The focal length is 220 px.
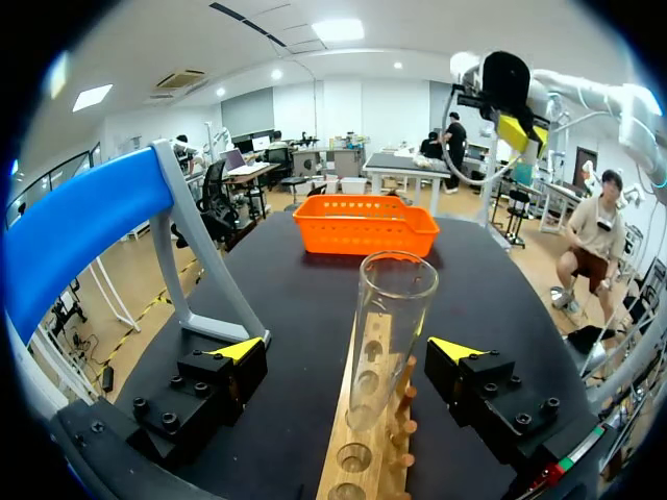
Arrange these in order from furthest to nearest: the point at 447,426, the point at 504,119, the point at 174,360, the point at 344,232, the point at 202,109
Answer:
1. the point at 202,109
2. the point at 344,232
3. the point at 174,360
4. the point at 447,426
5. the point at 504,119

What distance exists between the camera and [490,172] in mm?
1810

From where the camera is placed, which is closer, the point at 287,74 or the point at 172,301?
the point at 172,301

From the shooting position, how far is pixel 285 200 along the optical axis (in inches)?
133.48

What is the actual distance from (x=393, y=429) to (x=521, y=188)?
261.7 centimetres

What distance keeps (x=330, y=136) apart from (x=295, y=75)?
173.5cm

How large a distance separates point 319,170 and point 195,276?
113.65 inches

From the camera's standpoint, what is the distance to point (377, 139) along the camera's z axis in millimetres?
4452

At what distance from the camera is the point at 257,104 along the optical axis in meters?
4.297

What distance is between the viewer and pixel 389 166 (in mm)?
1586

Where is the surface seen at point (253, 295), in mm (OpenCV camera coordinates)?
(-156, 60, 357)

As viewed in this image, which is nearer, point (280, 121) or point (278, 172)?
point (278, 172)

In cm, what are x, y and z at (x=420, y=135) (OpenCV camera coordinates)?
(175.1, -286.8, 428.6)

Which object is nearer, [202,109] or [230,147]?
[230,147]

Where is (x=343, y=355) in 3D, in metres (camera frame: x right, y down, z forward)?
(-0.001, 0.119, 0.260)

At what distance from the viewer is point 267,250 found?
48.7 centimetres

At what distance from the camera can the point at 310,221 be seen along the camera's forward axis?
1.376 feet

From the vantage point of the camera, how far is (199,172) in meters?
2.604

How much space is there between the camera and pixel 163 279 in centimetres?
166.1

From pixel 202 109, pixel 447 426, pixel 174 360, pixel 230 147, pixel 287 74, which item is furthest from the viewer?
pixel 202 109

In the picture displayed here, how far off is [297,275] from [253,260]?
0.395 feet

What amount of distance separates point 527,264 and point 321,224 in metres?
2.394

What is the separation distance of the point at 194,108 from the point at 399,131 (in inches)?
198.91
